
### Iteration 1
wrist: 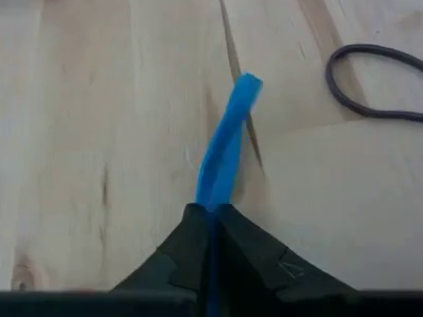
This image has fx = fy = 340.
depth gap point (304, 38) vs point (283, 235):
32mm
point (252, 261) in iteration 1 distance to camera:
69mm
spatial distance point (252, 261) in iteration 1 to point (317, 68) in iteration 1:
88mm

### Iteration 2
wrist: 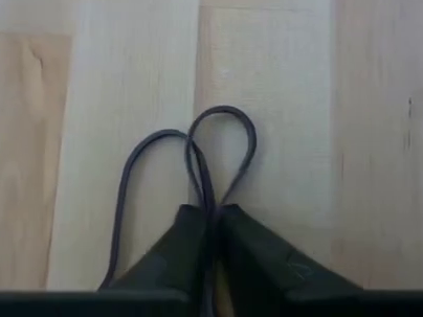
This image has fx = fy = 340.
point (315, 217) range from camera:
94mm
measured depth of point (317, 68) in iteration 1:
131mm
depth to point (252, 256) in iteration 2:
74mm
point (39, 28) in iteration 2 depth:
95mm
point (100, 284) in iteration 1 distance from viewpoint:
99mm
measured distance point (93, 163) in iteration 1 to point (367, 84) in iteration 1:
102mm
